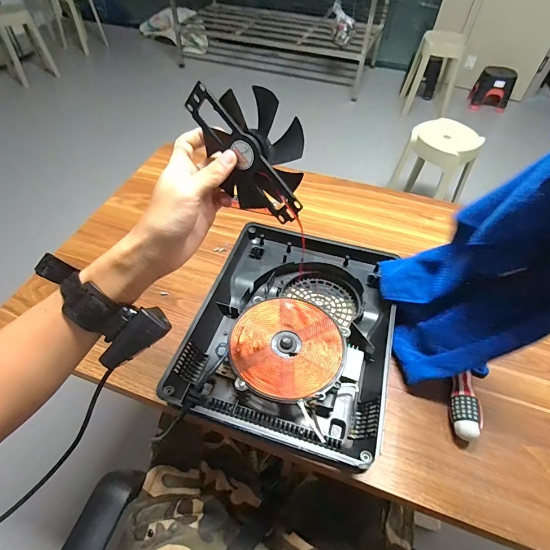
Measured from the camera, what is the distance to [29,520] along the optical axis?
51.4 cm

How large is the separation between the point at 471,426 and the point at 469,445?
1.45 inches

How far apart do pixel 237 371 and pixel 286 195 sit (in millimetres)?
242

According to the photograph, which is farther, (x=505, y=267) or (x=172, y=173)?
(x=505, y=267)

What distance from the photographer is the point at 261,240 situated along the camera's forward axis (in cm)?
62.5

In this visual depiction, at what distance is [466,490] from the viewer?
16.55 inches

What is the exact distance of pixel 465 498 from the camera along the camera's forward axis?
41.5cm

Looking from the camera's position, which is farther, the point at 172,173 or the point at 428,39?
the point at 428,39

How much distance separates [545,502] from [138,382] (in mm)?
533

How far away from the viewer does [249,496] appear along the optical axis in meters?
0.565

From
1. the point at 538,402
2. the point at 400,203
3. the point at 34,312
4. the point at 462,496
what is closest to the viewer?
the point at 34,312

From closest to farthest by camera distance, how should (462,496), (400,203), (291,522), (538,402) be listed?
(462,496)
(538,402)
(291,522)
(400,203)

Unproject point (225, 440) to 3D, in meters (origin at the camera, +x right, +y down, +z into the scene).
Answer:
(-0.087, 0.287, 0.603)

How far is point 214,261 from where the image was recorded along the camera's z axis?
64.2cm

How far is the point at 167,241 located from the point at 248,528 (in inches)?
19.30

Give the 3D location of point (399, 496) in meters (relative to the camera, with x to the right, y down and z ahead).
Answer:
(0.148, 0.265, 0.420)

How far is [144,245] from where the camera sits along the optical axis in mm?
302

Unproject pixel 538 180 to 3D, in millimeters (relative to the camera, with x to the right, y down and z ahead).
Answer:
(259, -92, 363)

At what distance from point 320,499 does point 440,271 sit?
406 millimetres

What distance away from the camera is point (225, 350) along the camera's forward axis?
18.11 inches

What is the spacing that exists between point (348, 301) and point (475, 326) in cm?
18.3

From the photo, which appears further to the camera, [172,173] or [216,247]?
[216,247]

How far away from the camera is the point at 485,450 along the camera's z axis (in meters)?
0.451
